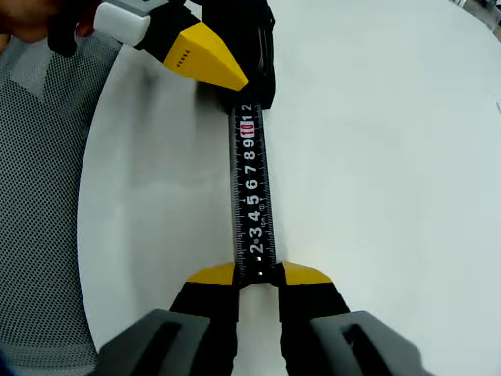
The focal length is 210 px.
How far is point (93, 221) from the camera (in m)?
0.14
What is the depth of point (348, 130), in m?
0.15
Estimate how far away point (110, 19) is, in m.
0.07
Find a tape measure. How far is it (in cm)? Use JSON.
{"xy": [255, 256], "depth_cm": 11.2}
